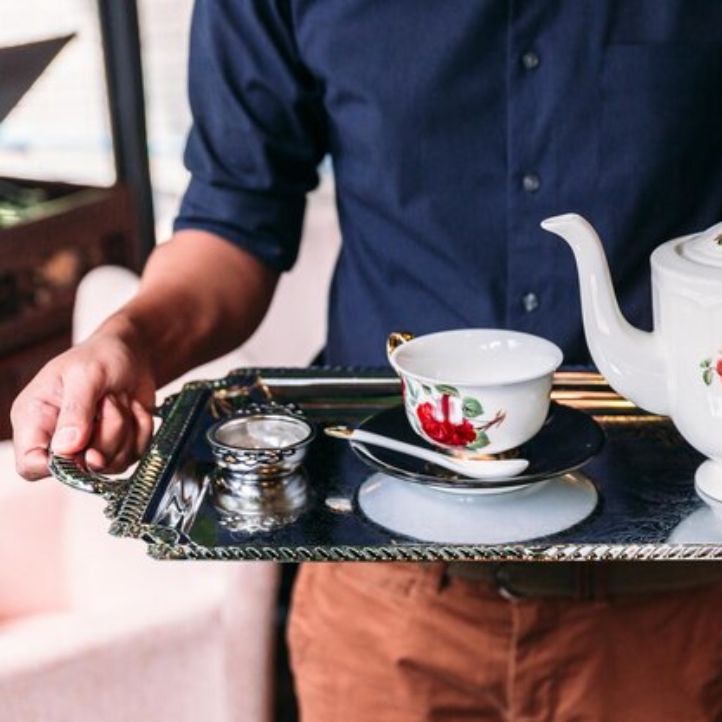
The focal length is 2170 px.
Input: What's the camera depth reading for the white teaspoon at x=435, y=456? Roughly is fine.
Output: 4 feet
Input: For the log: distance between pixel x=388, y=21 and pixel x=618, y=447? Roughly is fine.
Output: 1 foot
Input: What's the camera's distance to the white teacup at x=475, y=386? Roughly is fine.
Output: 4 feet
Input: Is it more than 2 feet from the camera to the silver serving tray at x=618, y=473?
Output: Yes
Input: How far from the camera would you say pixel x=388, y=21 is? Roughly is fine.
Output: 5 feet
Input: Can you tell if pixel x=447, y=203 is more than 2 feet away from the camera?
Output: Yes
